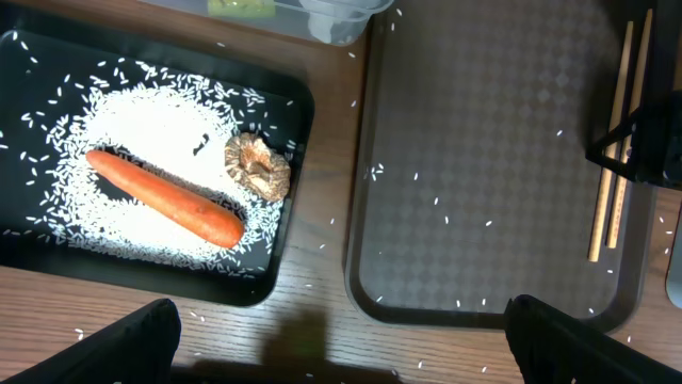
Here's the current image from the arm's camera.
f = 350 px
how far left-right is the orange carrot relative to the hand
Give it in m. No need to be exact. 0.12 metres left
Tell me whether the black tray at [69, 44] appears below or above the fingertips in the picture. above
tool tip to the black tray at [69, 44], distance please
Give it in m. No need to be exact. 0.33 metres
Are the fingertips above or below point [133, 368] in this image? above
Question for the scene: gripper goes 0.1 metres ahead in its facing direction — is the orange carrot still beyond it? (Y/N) Y
